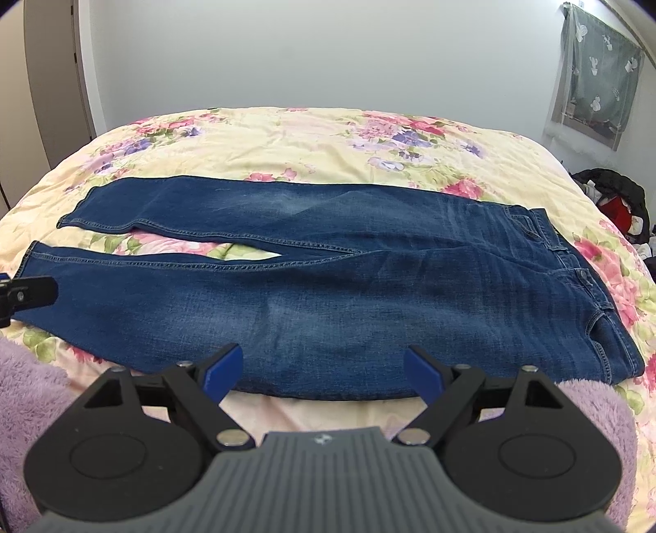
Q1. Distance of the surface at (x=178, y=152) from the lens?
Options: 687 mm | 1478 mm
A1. 687 mm

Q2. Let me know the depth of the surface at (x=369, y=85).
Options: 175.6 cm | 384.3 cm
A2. 175.6 cm

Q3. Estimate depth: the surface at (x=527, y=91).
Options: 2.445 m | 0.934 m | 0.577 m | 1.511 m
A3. 1.511 m

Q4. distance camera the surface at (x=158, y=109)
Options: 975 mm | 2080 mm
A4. 2080 mm

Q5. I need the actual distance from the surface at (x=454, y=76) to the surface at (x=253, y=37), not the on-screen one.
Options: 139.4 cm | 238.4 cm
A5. 139.4 cm

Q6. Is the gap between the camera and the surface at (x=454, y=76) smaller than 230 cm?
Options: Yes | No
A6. Yes

